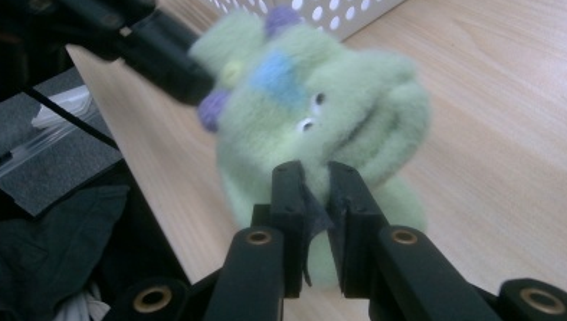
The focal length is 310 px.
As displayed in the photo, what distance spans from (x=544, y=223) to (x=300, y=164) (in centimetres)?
13.9

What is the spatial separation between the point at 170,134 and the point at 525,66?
0.247 meters

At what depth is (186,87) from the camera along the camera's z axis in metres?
0.140

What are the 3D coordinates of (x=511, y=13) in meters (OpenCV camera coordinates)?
(0.169, -0.109, 0.232)

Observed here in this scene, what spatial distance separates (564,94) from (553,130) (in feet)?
0.098

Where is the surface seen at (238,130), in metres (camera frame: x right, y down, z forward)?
(-0.015, -0.010, 0.100)

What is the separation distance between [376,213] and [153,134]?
20.5cm

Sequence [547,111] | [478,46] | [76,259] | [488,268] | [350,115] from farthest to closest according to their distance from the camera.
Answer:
1. [76,259]
2. [478,46]
3. [547,111]
4. [488,268]
5. [350,115]

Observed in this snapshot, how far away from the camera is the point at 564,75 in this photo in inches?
7.69

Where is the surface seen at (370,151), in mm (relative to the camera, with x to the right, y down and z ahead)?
(26, -3, 95)

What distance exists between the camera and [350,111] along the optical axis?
0.301 ft

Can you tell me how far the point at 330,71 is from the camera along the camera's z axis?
0.097 metres

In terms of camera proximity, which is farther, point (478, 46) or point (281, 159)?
point (478, 46)

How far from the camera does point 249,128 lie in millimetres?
100

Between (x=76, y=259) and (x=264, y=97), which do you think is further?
(x=76, y=259)

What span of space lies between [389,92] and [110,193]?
29.4 centimetres

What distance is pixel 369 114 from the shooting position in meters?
0.093

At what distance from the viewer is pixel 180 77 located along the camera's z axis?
0.137 meters

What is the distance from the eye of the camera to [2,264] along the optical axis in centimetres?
25.7

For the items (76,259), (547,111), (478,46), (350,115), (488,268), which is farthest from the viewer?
(76,259)

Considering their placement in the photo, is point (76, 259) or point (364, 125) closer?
point (364, 125)

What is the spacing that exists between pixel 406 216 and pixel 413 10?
19.8 centimetres

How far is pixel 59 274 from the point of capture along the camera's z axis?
0.254m
